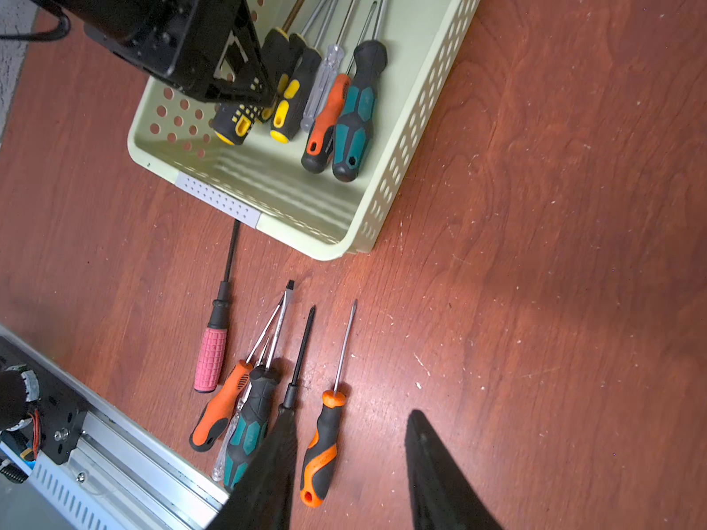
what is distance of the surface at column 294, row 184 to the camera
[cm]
28.1

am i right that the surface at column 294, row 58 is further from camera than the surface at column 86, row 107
No.

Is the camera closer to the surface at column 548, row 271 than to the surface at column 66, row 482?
Yes.

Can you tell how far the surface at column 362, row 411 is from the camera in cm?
24.8

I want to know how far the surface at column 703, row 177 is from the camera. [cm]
18.9

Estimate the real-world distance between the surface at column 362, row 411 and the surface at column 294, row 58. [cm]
29.5

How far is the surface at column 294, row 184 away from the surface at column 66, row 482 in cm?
41.6

